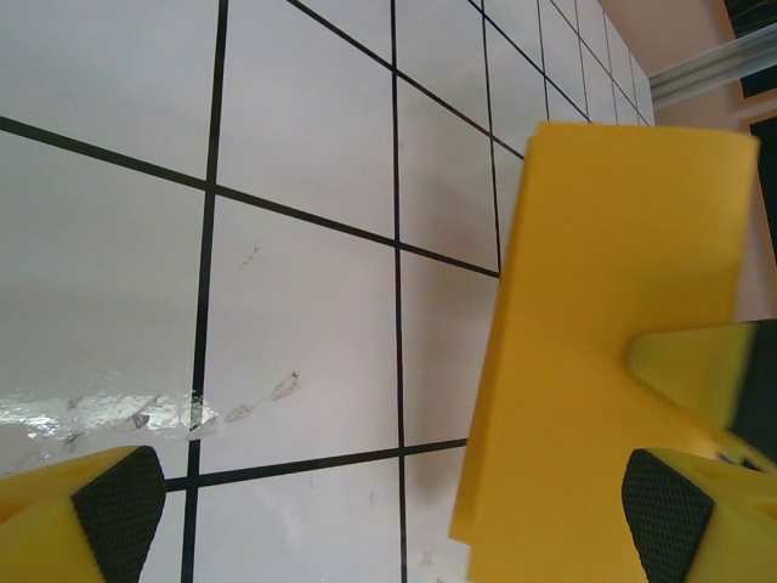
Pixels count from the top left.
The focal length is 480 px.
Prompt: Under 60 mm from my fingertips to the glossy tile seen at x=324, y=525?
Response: No.

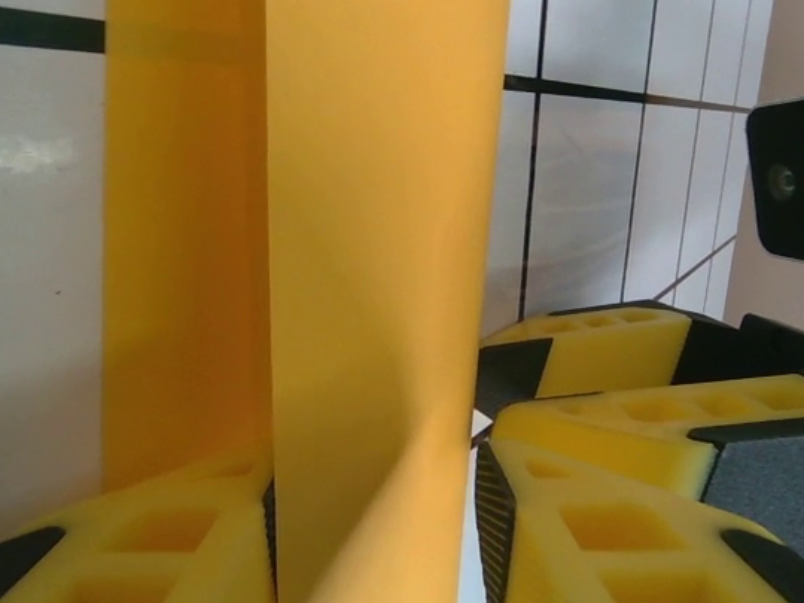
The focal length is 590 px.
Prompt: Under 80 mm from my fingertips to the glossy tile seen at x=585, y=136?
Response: No.

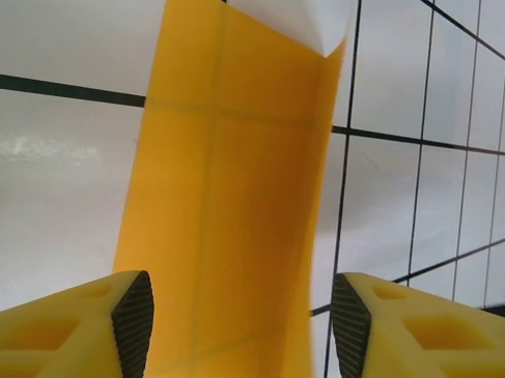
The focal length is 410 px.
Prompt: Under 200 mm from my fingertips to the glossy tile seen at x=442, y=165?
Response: No.

